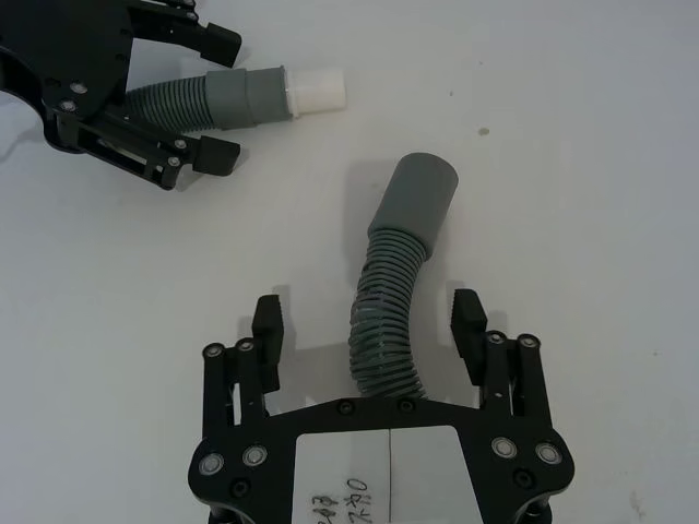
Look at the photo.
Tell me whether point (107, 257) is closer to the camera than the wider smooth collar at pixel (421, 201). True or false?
false
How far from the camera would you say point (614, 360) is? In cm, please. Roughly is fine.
Roughly 15 cm.
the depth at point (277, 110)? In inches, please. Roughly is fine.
Somewhere near 7 in.
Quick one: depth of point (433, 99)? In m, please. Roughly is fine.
Depth: 0.20 m.
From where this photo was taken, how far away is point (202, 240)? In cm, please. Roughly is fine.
18 cm, roughly.
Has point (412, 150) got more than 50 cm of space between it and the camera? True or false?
false
